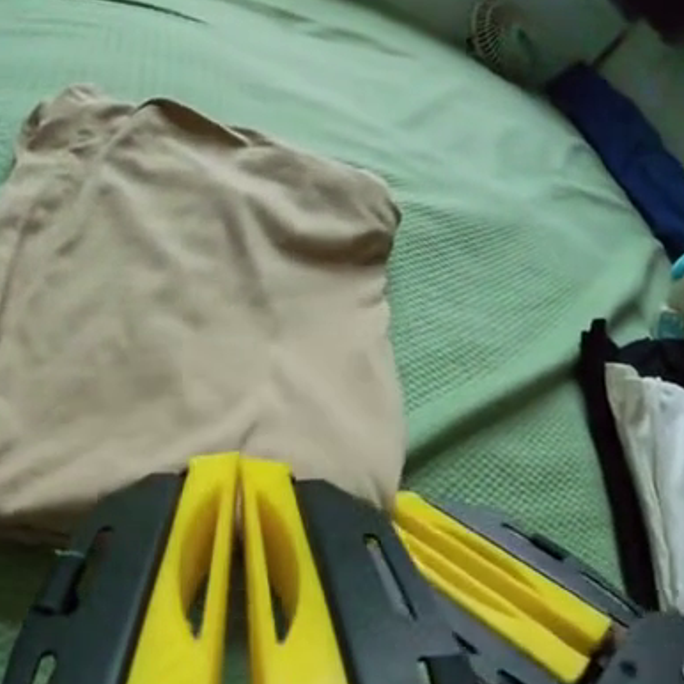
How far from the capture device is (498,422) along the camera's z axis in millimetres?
391

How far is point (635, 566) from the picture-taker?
1.284 ft

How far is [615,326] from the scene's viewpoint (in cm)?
63.0

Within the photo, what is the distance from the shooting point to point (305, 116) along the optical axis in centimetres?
55.2

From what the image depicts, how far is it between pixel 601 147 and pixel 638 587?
4.670ft

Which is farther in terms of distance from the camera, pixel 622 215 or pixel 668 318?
pixel 622 215

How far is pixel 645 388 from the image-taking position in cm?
45.1

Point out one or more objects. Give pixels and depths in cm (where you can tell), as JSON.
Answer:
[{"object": "green bed cover", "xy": [489, 213], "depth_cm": 61.9}, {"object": "dark yellow t-shirt", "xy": [158, 316]}]

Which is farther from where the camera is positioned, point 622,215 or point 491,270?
point 622,215

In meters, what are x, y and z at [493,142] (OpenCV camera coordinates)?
(0.274, -0.363, 0.871)

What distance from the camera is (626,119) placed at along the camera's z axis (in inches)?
54.13

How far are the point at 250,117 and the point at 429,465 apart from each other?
38.0cm

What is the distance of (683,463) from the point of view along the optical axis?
19.00 inches

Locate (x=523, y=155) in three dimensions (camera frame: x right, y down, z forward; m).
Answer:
(0.350, -0.368, 0.930)

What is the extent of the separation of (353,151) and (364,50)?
47.2 centimetres

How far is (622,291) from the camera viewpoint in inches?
27.12

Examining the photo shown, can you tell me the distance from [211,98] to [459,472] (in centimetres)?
42.5

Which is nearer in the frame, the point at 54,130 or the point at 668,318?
the point at 54,130
